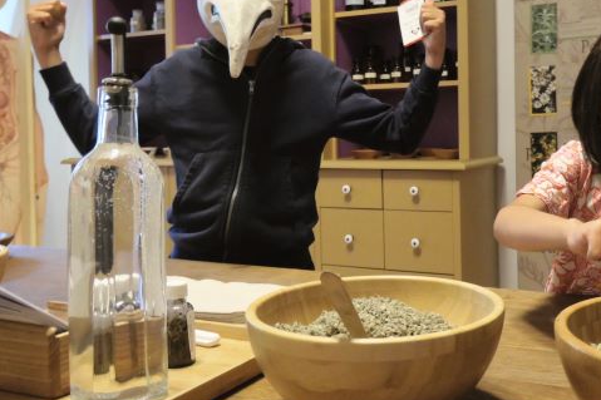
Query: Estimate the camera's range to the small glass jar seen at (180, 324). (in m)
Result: 0.838m
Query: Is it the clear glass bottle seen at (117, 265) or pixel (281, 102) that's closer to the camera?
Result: the clear glass bottle seen at (117, 265)
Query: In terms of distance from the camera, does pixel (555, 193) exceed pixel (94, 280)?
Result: yes
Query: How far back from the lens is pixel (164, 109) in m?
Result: 1.695m
